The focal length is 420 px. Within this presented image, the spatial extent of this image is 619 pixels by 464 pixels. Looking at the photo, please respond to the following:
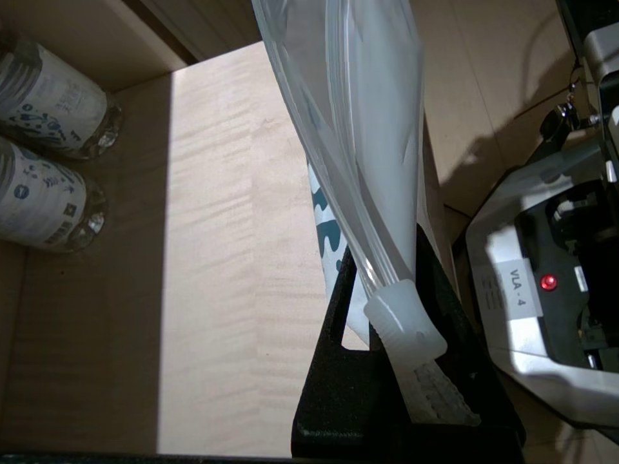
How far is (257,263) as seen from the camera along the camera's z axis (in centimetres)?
29.9

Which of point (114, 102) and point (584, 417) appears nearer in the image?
point (114, 102)

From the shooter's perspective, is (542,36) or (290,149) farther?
(542,36)

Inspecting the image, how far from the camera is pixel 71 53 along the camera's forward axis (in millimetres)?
361

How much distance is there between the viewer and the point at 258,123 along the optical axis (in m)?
0.336

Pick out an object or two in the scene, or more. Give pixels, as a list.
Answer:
- bag [356,129]

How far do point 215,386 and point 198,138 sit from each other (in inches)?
7.66

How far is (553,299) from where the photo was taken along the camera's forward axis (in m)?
0.651

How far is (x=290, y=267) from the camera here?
28.8cm

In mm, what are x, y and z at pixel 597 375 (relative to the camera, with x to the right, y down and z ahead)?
(441, 220, 597)

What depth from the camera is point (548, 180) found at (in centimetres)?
70.5

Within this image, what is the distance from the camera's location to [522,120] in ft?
3.325

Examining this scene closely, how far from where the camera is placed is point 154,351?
311 millimetres

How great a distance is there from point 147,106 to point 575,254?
0.683 meters

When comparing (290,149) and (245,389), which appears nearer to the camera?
(245,389)

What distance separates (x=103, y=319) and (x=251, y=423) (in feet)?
0.495

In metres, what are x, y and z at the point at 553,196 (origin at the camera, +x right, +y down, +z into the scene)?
(0.430, -0.062, 0.701)

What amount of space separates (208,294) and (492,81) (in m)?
1.036
